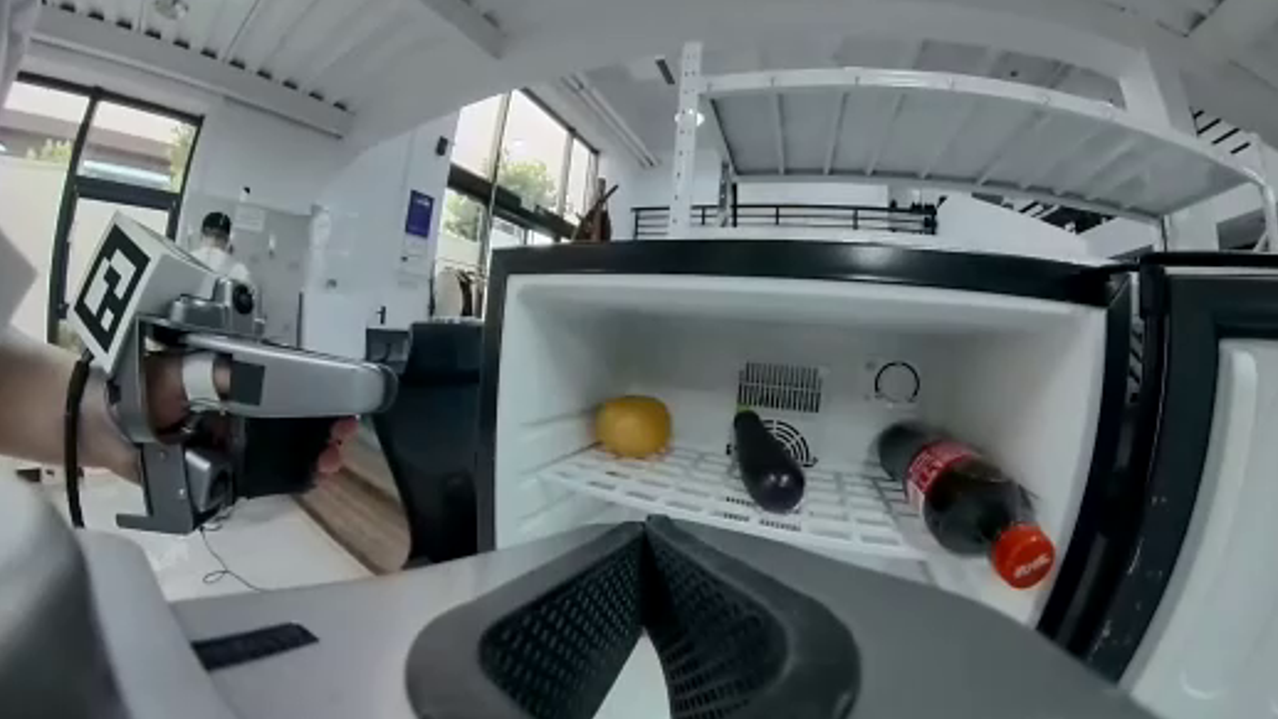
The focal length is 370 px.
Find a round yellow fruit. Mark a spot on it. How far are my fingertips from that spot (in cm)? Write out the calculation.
Where the fingertips would meet: pixel (623, 509), depth ≈ 10.7 cm
Round yellow fruit: pixel (631, 426), depth ≈ 32.9 cm
Ahead = object depth − fingertip depth = 32.9 − 10.7 = 22.2 cm
Right of the fingertips ≈ -0.6 cm
Down from the fingertips ≈ 3.0 cm
Distance = √(ahead² + right² + down²) = √(22.2² + (-0.6)² + 3.0²) = 22.4 cm
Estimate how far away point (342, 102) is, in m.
2.24
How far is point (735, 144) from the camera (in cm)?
113.7
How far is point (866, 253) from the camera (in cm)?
17.4
